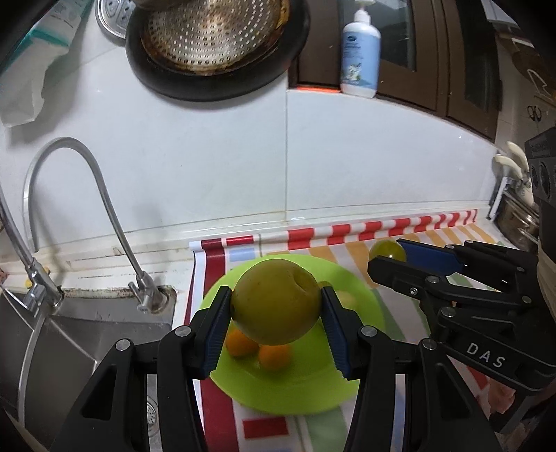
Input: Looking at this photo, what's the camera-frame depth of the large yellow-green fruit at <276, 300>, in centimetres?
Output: 9.5
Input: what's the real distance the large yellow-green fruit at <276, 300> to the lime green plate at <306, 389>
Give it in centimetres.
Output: 14.1
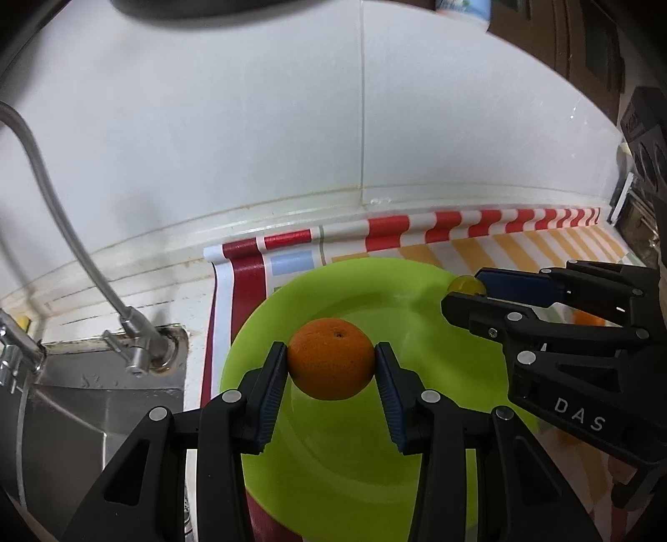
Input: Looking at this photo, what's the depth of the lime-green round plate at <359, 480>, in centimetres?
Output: 11.4
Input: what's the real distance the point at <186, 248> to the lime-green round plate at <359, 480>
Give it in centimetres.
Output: 23.6
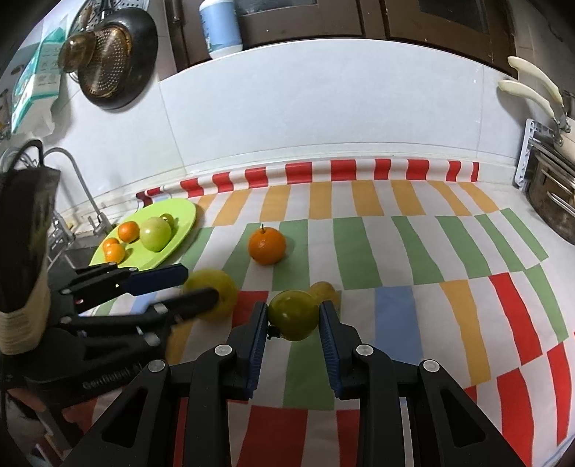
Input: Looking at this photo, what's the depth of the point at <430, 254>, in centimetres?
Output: 21.5
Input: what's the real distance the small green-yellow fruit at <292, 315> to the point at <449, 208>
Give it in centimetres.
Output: 30.1
